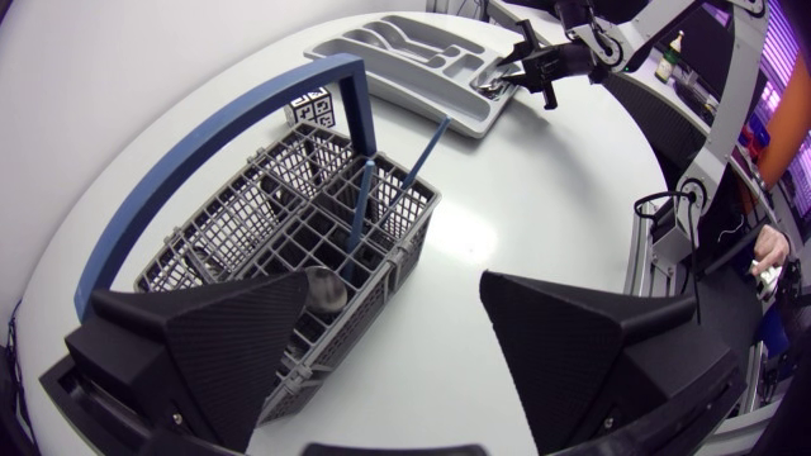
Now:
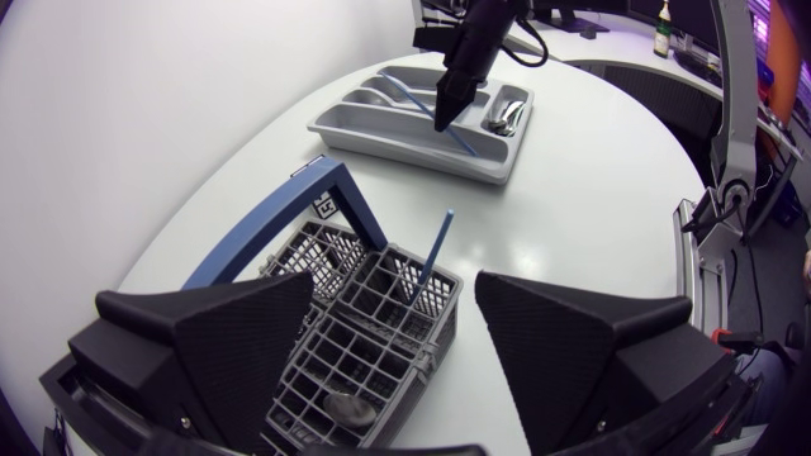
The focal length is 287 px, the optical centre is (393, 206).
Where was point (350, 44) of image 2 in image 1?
out of view
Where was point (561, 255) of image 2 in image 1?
[522, 214]
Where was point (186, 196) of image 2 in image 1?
[169, 105]
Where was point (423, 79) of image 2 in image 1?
[423, 34]
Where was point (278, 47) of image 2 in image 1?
out of view
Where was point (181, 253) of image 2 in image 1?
[156, 158]
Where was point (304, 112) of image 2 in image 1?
[300, 41]
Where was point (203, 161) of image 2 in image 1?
[193, 72]
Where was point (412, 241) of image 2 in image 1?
hidden
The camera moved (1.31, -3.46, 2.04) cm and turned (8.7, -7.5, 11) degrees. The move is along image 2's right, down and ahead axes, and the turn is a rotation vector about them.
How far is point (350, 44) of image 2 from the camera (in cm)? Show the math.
In image 1: out of view, so can't triangulate
Depth ≈ 84.3 cm
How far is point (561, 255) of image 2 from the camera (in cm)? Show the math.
In image 1: (522, 214)
Lens distortion: too large to triangulate
Depth ≈ 30.1 cm
